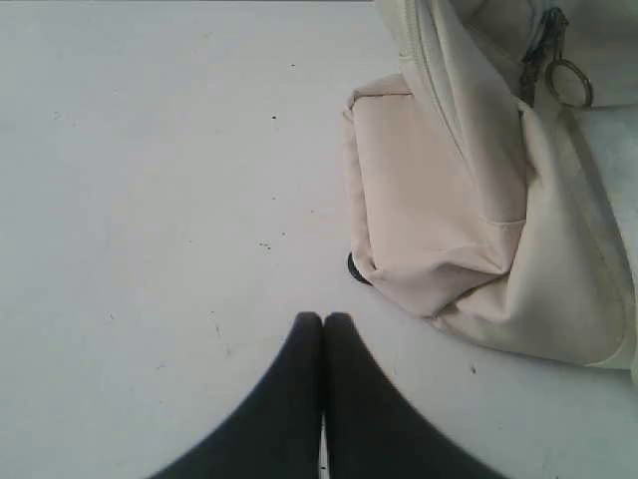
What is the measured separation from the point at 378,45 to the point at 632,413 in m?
0.451

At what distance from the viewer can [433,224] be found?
34.6 centimetres

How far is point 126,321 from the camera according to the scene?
0.288 meters

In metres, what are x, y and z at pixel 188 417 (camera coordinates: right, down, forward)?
(-0.064, 0.100, 0.247)

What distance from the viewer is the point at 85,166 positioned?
1.317 feet

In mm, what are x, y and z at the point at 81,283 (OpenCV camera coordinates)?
(-148, 41, 310)

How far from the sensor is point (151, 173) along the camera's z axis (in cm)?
39.5

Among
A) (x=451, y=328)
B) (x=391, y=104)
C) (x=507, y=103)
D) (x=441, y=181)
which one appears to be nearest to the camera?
(x=507, y=103)

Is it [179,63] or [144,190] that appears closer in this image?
[144,190]

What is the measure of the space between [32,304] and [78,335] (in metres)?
0.042

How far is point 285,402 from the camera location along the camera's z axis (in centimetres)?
7.8

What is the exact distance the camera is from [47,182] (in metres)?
0.386

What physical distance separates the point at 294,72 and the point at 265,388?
47.9cm

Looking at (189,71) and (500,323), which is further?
(189,71)

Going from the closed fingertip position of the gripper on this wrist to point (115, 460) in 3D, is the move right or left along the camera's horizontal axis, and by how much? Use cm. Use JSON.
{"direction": "left", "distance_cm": 9.6}

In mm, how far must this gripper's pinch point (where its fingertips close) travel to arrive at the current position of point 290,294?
186

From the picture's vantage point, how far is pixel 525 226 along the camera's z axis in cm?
22.2

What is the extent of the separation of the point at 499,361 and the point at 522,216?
0.093 meters

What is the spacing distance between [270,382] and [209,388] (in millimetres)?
190

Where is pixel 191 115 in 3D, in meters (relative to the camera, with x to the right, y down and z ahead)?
(-0.118, -0.096, 0.460)

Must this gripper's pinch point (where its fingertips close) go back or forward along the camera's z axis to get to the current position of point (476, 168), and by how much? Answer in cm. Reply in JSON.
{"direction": "forward", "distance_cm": 10.6}

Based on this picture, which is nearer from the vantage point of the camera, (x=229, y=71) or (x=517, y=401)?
(x=517, y=401)

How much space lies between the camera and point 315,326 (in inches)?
4.21

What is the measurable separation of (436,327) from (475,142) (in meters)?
0.119

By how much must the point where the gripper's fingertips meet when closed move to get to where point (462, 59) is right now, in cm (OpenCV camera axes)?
(6.0, -9.9, 9.1)

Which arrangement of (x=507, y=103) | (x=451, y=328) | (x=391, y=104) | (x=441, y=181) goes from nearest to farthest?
(x=507, y=103) < (x=451, y=328) < (x=441, y=181) < (x=391, y=104)

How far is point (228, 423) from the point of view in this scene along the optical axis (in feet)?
0.238
